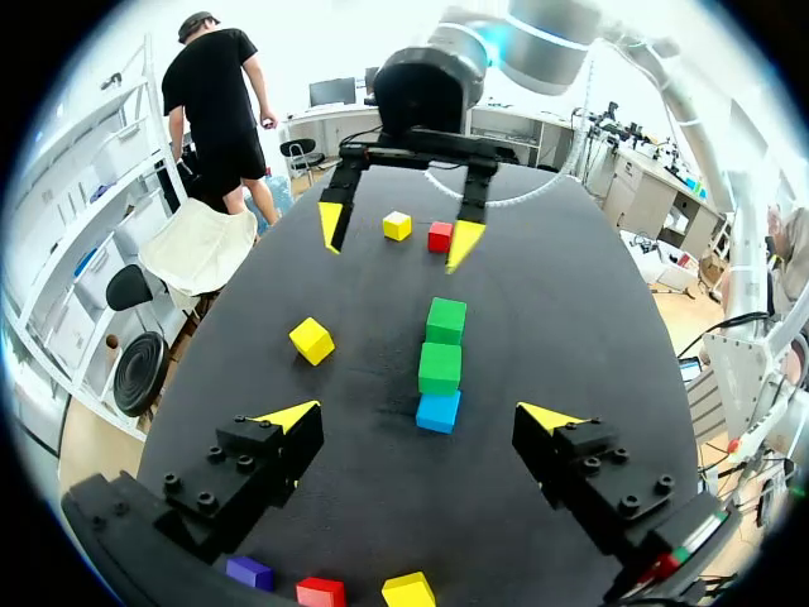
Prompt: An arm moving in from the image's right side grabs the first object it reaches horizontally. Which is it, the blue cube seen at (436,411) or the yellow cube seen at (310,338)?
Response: the blue cube

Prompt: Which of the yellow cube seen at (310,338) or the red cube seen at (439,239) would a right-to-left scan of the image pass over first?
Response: the red cube

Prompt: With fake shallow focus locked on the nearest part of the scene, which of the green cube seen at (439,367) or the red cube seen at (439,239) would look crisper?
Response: the green cube

